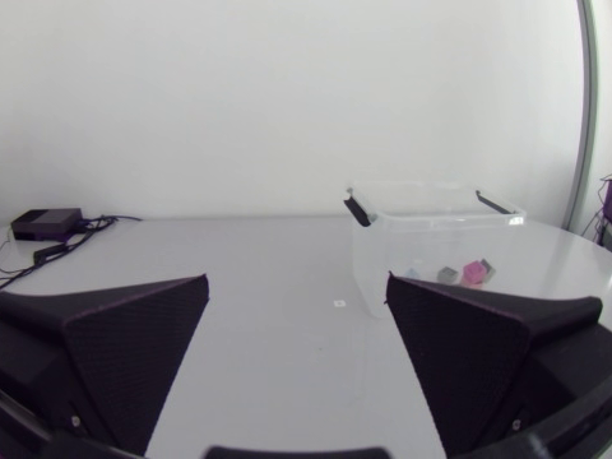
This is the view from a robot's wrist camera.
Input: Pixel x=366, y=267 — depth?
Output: The camera is 44.8 cm from pixel x=366, y=267.
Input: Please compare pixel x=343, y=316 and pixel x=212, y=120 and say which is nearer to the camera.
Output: Pixel x=343, y=316, by the look of it.
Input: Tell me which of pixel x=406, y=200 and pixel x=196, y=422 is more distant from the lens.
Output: Pixel x=406, y=200.
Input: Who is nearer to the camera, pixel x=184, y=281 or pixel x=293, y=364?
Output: It's pixel x=184, y=281.
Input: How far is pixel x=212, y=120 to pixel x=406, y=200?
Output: approx 49.1 cm
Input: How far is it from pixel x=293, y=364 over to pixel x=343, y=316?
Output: It comes to 12.3 cm.
